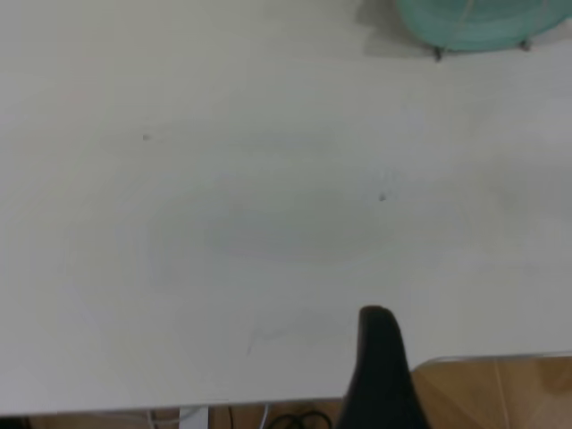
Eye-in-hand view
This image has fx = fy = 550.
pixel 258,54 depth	52.4 centimeters.
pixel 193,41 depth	53.2 centimeters.
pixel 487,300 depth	42.3 centimeters.
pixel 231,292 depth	42.9 centimeters.
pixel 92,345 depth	41.5 centimeters.
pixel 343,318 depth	41.9 centimeters.
